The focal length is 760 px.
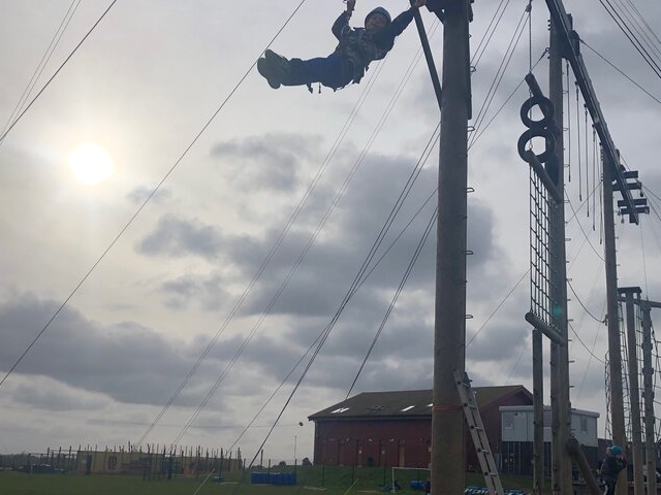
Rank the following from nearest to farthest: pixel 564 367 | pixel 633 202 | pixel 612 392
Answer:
pixel 564 367, pixel 612 392, pixel 633 202

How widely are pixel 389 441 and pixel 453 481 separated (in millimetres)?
42796

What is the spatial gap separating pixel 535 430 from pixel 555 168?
15.0 ft

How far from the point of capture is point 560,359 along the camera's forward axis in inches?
484

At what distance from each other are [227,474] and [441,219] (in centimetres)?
4775

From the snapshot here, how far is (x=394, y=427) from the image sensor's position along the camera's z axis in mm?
49636

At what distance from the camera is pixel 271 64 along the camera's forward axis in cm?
1016

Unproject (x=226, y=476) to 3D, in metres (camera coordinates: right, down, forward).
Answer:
(-6.99, 15.47, 50.87)

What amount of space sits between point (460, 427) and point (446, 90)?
399 cm

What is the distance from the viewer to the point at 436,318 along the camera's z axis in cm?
850

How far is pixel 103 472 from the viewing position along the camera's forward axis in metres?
52.5

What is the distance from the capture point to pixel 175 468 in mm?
51807

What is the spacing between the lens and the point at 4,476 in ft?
136

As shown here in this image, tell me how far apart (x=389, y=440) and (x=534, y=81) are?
1574 inches

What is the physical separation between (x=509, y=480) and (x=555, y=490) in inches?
1167

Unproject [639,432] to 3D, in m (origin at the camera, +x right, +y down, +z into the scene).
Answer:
(9.22, 5.52, 22.64)

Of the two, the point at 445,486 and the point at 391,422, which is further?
the point at 391,422

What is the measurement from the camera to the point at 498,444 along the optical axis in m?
45.9

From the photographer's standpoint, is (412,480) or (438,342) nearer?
(438,342)

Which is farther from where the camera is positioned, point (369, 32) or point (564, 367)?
point (564, 367)

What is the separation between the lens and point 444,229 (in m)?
8.68

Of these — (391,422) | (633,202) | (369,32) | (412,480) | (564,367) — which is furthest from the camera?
(391,422)

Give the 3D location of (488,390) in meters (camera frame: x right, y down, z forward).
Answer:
(10.92, 9.92, 52.61)
